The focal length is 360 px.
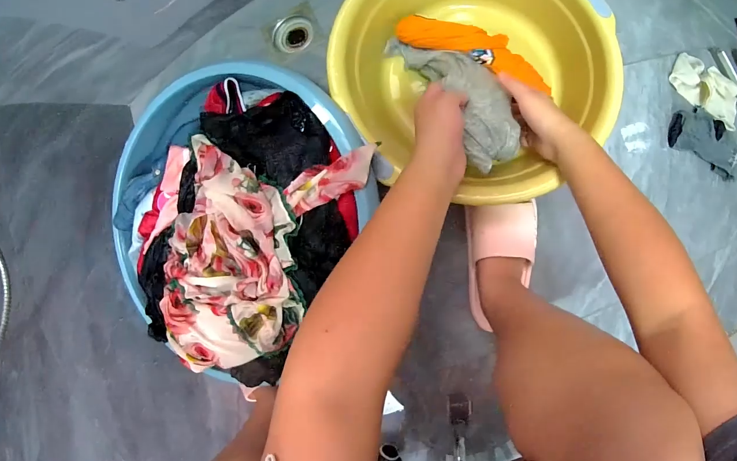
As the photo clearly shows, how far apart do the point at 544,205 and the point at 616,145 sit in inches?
6.50

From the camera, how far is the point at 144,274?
0.476 m

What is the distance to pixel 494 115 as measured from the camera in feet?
1.206

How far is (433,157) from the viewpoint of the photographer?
12.59 inches

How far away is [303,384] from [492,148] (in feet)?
1.062

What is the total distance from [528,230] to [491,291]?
0.109m

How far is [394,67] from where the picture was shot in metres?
0.522

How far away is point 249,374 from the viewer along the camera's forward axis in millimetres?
472

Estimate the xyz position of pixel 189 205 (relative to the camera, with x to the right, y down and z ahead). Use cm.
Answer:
(-24.7, -3.9, 44.6)

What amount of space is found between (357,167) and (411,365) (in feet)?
1.456

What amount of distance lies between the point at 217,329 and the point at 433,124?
35.2 cm

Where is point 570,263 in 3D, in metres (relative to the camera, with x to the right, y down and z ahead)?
(0.334, 0.050, 0.524)

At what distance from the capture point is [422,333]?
0.671 meters

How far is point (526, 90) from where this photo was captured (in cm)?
36.3

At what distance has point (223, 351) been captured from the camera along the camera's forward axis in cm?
43.2

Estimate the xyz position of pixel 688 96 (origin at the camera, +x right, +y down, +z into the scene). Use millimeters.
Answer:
(545, -265, 406)

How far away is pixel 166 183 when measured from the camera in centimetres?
44.8
